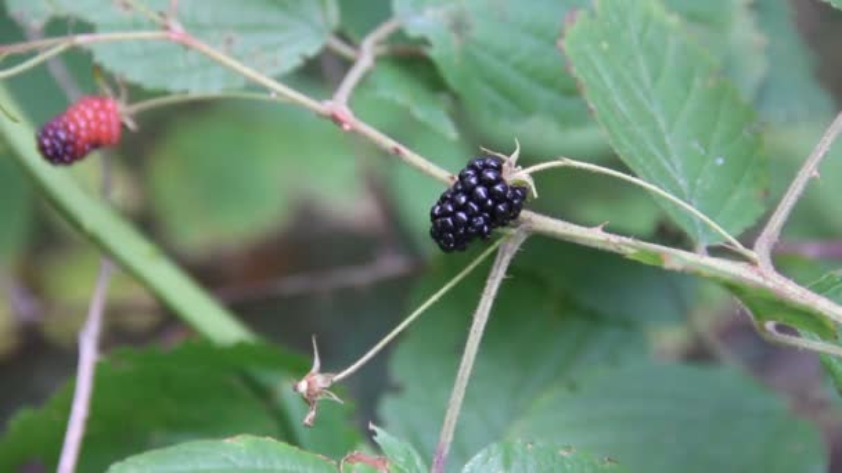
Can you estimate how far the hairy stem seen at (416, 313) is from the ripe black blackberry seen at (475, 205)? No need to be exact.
~27 mm.

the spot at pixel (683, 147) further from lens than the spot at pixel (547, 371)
No.

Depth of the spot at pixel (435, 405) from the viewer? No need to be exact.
~431 mm.

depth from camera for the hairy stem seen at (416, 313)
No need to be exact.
~300 mm.

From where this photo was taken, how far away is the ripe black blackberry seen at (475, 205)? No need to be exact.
~290 mm.

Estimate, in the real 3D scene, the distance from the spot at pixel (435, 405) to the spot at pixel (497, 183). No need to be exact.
~152 mm.

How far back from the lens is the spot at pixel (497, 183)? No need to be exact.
~291 mm.

